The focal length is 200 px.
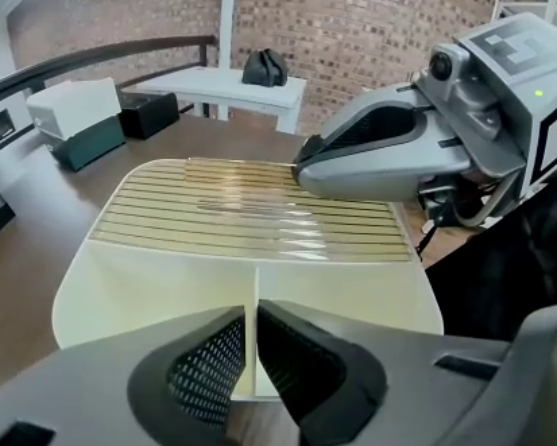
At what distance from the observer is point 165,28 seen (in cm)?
133.1

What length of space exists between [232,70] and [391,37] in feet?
4.340

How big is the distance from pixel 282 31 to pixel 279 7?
0.684 feet

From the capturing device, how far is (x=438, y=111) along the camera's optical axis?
0.100m

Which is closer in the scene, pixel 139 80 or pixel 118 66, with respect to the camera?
pixel 139 80

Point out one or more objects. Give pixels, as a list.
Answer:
- ribbed lid (254, 210)

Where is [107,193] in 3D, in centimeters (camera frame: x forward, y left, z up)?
(30.2, 31.8, 4.7)

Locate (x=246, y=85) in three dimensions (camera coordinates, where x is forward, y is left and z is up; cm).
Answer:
(82.2, 14.3, 64.8)

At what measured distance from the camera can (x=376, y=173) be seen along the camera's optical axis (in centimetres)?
11.2

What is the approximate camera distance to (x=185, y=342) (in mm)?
67

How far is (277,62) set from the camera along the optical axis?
78.1 cm

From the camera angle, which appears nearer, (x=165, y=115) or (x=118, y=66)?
(x=165, y=115)

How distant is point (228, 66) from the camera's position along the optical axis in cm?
149.6

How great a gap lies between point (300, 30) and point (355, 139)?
1.877 metres

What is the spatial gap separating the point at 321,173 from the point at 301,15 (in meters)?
1.922

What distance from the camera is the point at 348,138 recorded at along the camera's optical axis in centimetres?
13.8

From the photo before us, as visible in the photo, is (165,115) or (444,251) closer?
(165,115)

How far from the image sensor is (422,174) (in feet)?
0.332
